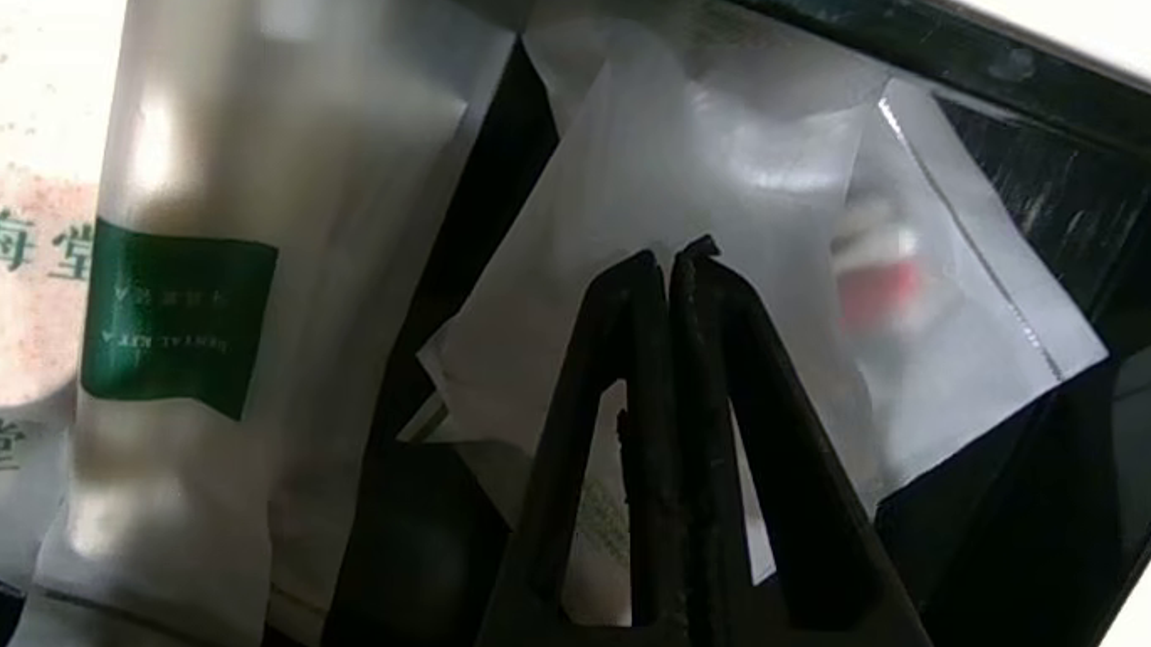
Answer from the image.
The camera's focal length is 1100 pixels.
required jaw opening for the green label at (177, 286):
1.0 in
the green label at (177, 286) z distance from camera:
6.3 in
